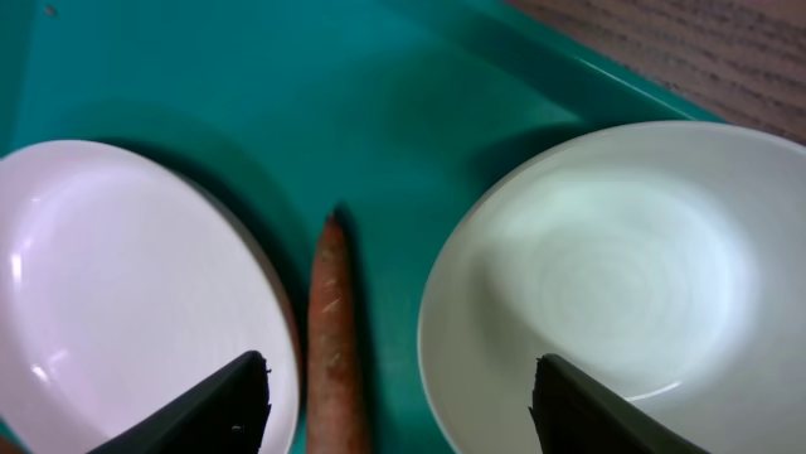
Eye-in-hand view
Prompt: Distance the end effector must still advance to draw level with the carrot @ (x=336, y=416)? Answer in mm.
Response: ~41 mm

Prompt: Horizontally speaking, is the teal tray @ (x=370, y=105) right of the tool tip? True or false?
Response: false

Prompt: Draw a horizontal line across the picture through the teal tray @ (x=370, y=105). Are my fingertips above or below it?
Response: below

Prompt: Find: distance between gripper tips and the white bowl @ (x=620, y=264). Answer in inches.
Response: ~3.6 in

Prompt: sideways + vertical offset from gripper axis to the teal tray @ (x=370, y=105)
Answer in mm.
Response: left 11 mm, up 49 mm

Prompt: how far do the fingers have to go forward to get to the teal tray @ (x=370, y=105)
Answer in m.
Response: ~0.085 m

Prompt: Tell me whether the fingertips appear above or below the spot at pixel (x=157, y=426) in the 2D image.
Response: above

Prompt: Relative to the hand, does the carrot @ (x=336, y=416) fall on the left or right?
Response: left

